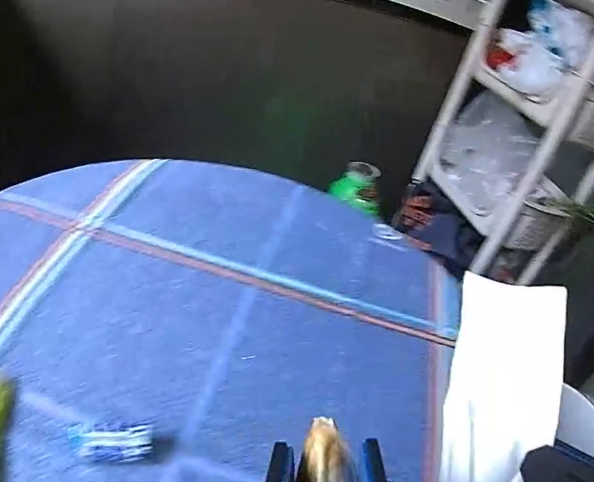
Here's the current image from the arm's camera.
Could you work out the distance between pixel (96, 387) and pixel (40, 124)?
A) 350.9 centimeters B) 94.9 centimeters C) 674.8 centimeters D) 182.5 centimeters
B)
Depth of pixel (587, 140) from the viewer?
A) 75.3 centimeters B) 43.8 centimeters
A)
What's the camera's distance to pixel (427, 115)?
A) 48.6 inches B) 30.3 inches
A)
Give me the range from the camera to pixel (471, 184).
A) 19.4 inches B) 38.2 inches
B)
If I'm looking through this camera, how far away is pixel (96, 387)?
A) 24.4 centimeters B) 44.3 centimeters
A)
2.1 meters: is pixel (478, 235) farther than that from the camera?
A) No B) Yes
A)
